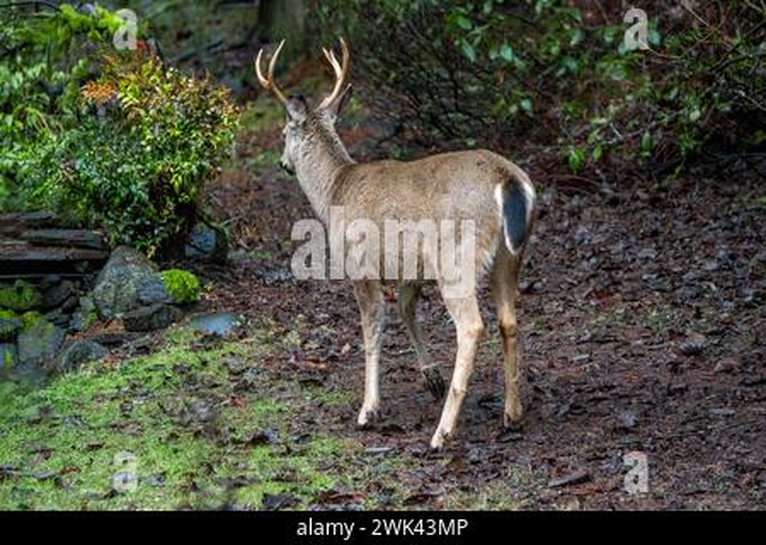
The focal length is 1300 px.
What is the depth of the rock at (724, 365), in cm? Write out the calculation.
Edges: (714, 366), (739, 366)
Actual span ≈ 15.9 cm
Apparent span = 739 − 714 = 25 px
Depth = focal length × actual span ÷ apparent span = 1300 × 15.9 ÷ 25 = 826.8 cm
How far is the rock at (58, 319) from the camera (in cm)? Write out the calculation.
Edges: (45, 314), (69, 322)
Actual span ≈ 21.1 cm
Apparent span = √((69 − 45)² + (322 − 314)²) = 25 px
Depth = focal length × actual span ÷ apparent span = 1300 × 21.1 ÷ 25 = 1097.2 cm
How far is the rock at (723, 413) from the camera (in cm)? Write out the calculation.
Edges: (709, 412), (735, 411)
Actual span ≈ 15.2 cm
Apparent span = √((735 − 709)² + (412 − 411)²) = 26 px
Depth = focal length × actual span ÷ apparent span = 1300 × 15.2 ÷ 26 = 760.0 cm
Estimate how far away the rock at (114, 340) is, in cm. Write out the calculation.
Edges: (92, 338), (141, 336)
Actual span ≈ 38.5 cm
Apparent span = √((141 − 92)² + (338 − 336)²) = 49 px
Depth = focal length × actual span ÷ apparent span = 1300 × 38.5 ÷ 49 = 1021.4 cm
